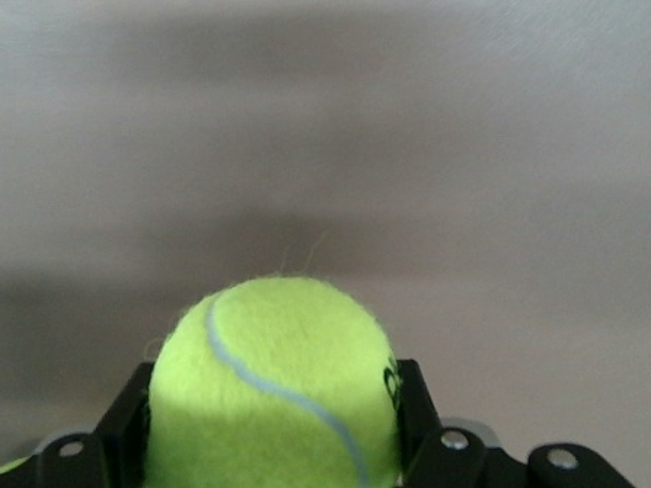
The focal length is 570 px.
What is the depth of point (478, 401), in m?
0.28
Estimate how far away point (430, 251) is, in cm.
26.4
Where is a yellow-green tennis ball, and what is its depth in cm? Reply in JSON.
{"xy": [274, 383], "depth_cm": 11.9}
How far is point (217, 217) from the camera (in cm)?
27.8
